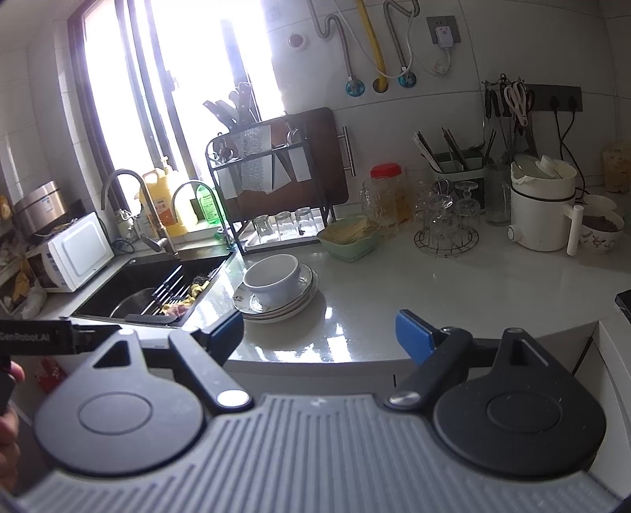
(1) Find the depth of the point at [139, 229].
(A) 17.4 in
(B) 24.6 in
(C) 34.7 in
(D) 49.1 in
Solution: D
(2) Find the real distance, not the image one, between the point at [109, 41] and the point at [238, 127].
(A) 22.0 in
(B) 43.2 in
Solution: B
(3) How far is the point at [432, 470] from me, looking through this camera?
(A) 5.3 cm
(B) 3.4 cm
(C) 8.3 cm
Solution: B
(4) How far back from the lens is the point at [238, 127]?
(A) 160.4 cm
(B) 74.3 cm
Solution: B
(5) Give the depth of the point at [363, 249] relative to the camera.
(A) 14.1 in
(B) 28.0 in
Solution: B
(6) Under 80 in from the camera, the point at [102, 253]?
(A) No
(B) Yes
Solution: B
